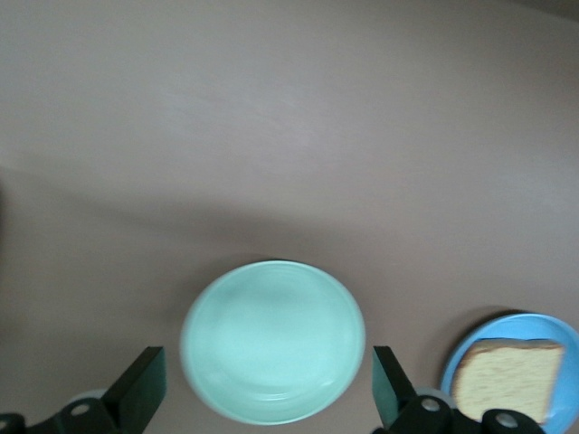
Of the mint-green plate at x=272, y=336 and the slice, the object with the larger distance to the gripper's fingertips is the slice.
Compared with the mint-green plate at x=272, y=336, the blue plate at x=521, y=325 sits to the right in the photo.
